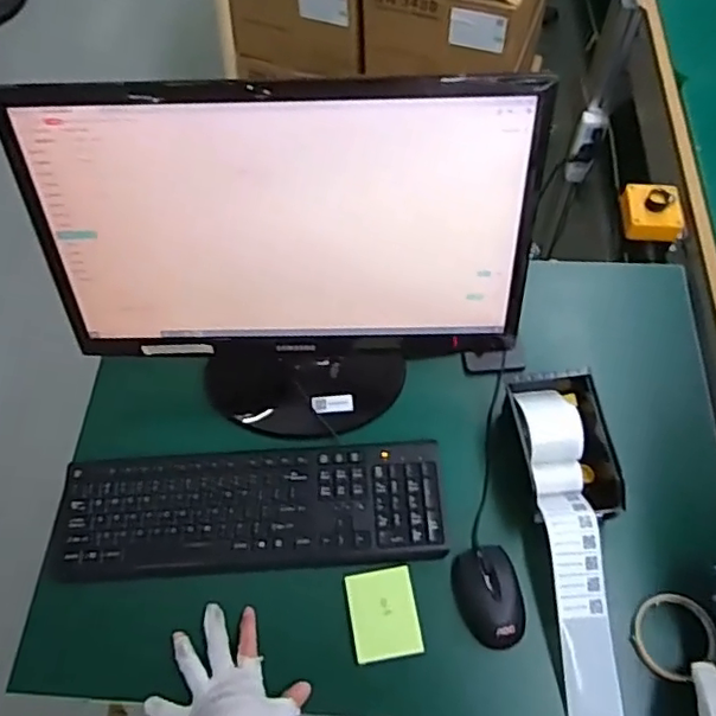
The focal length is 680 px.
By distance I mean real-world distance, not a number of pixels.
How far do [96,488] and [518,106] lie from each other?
0.626m

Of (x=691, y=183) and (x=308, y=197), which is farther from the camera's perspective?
(x=691, y=183)

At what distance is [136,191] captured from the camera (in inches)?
27.45

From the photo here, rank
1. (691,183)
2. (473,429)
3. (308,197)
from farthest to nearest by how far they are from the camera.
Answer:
(691,183) → (473,429) → (308,197)

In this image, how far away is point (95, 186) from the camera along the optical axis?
2.227 feet

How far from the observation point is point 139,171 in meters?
0.683

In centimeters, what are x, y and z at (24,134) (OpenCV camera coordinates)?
(-31.0, -20.8, 63.2)

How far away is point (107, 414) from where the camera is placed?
0.877 metres

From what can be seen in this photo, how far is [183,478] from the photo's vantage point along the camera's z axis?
81.0 centimetres

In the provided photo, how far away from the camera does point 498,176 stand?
2.200ft

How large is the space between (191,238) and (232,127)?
0.136 m

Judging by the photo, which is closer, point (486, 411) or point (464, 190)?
point (464, 190)

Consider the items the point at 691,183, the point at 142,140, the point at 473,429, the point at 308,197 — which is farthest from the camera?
the point at 691,183

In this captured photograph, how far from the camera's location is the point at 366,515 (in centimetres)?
79.4

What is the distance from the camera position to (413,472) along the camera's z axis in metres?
0.808

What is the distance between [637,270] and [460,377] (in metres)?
0.346

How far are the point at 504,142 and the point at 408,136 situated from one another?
9.7 centimetres

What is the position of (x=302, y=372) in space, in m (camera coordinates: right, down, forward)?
(-0.071, 0.019, 0.874)

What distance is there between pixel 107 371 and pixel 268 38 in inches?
34.31

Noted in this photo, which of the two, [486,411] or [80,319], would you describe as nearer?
[80,319]

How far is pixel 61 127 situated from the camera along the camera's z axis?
2.060 feet

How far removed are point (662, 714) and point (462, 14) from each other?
1147mm

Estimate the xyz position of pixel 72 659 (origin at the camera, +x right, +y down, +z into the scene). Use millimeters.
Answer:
(-308, 326, 733)
